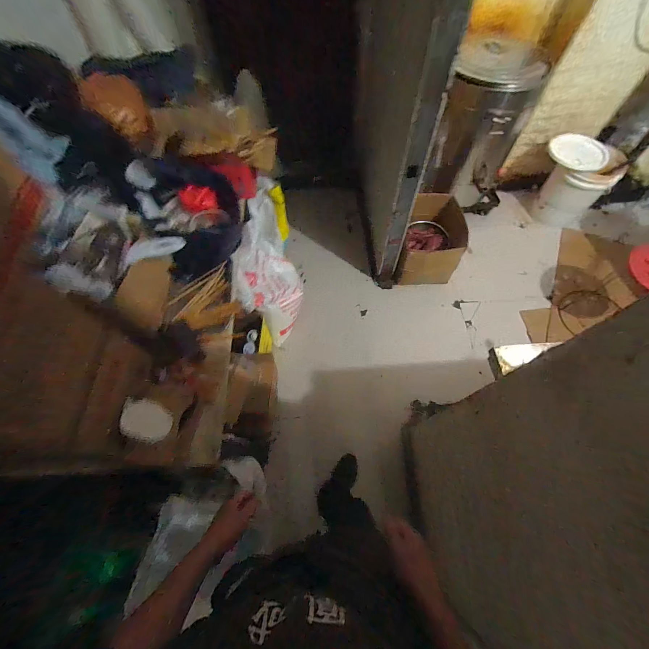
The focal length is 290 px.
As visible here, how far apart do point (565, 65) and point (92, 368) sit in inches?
99.63

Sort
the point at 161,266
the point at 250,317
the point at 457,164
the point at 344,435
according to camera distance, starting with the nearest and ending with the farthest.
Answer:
the point at 161,266 → the point at 250,317 → the point at 344,435 → the point at 457,164

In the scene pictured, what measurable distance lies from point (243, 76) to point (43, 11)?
77.9cm

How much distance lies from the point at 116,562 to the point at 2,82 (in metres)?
1.16

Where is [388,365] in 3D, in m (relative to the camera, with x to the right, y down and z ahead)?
(0.382, 0.244, 1.717)

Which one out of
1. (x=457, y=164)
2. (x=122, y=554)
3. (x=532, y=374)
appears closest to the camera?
(x=532, y=374)

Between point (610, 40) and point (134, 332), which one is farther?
point (610, 40)

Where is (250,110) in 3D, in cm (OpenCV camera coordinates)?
(-41.1, -118.2, 159.3)

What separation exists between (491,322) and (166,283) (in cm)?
178.2

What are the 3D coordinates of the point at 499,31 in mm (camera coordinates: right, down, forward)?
(922, -1548, 1525)

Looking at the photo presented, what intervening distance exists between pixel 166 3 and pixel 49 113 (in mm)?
1117

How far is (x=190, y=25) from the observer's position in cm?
145.5

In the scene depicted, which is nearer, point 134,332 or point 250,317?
point 134,332

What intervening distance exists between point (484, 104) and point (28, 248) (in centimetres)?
200.3

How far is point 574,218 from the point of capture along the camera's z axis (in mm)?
2078

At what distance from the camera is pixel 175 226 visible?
3.277ft

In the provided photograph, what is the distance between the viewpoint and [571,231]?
2127 millimetres

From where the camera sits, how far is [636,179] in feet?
6.11

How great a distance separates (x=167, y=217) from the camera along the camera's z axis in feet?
3.25

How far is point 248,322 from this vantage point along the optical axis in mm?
1411

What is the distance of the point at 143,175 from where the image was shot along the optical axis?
3.104ft

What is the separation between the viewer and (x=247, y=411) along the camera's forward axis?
1.30 metres

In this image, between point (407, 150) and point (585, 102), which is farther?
point (585, 102)
